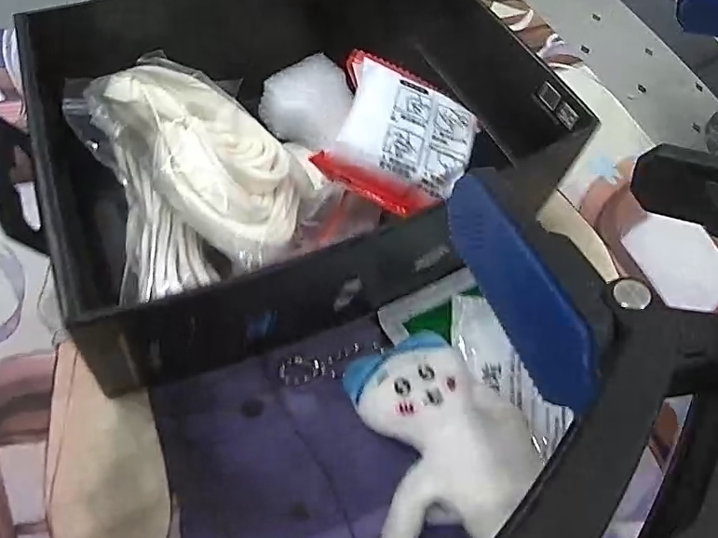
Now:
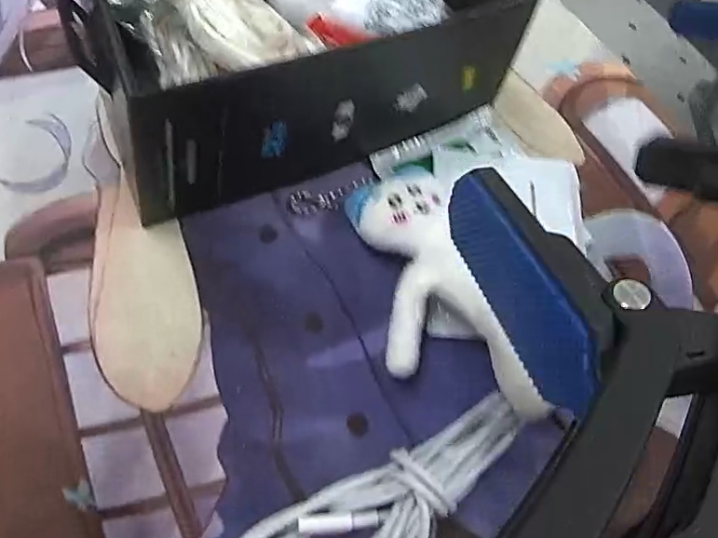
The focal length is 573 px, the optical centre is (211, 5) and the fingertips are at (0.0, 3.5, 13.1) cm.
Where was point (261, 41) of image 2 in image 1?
[247, 196]
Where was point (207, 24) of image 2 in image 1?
[178, 177]
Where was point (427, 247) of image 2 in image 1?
[436, 444]
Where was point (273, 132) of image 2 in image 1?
[260, 319]
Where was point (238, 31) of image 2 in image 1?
[217, 187]
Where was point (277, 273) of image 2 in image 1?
[259, 454]
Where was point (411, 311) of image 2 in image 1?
[409, 522]
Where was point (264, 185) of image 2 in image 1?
[250, 353]
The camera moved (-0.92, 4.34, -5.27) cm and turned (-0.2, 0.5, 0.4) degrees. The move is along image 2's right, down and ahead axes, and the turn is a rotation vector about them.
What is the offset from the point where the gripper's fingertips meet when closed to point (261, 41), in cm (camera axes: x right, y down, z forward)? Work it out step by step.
Same point in image 1: (247, 196)
Lens distortion: small
Without the rotation = (247, 196) rotated by (0.2, -0.5, -0.4) degrees = (243, 193)
Parallax in y = 193 − 41 = 152 px
Pixels from centre = 193 − 5 = 188 px
Depth = (focal length × move down − pixels from centre × move ahead) ÷ parallax = (573 × 4.34 − 188 × (-5.27)) ÷ 152 = (2486.82 − (-990.76)) ÷ 152 = 3477.58 ÷ 152 = 22.9 cm
Right of the camera = (x − centre x) × depth ÷ focal length = (261 − 211) × 22.9 ÷ 573 = 2.0 cm
Down from the camera = (y − centre y) × depth ÷ focal length = (41 − 5) × 22.9 ÷ 573 = 1.4 cm
From the fingertips = (right, down, depth) − fingertips = (2.0, 1.4, 22.9) − (0.0, 3.5, 13.1) = (2.0, -2.1, 9.8) cm
Between the fingers? no
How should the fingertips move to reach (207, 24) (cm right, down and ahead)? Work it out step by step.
Same point in image 1: (178, 177)
Lens distortion: small
Without the rotation = (178, 177) rotated by (0.2, -0.5, -0.4) degrees = (174, 175)
Parallax in y = 175 − 24 = 151 px
Pixels from centre = 175 − 5 = 170 px
Depth = (focal length × move down − pixels from centre × move ahead) ÷ parallax = (573 × 4.34 − 170 × (-5.27)) ÷ 151 = (2486.82 − (-895.9)) ÷ 151 = 3382.72 ÷ 151 = 22.4 cm
Right of the camera = (x − centre x) × depth ÷ focal length = (207 − 211) × 22.4 ÷ 573 = -0.2 cm
Down from the camera = (y − centre y) × depth ÷ focal length = (24 − 5) × 22.4 ÷ 573 = 0.7 cm
From the fingertips = (right, down, depth) − fingertips = (-0.2, 0.7, 22.4) − (0.0, 3.5, 13.1) = (-0.2, -2.8, 9.3) cm
Between the fingers? no
